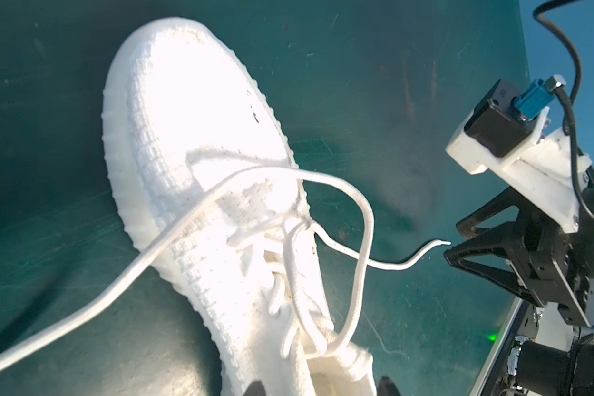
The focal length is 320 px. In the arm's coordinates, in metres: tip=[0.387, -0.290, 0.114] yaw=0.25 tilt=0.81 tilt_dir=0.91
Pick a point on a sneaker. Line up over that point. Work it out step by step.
Sneaker: pixel (189, 121)
Going straight down, the gripper lands at: (229, 330)
Error right in the picture ≈ -0.015 m
Error up in the picture ≈ 0.084 m
Picture right, in the arm's axes = (cos(yaw), sin(yaw)) = (cos(0.25), sin(0.25)) = (0.969, 0.247)
Picture up, in the arm's axes = (-sin(yaw), cos(yaw)) = (-0.247, 0.969)
Move = error right · picture right + error up · picture up = -0.015 · (0.969, 0.247) + 0.084 · (-0.247, 0.969) = (-0.035, 0.078) m
Target = tip + move = (0.387, -0.290) + (-0.035, 0.078) = (0.352, -0.212) m
Distance to move = √((-0.035)² + 0.078²) = 0.085 m
Lined up before the move (within 0.02 m)? 0.085 ≥ 0.02, so no
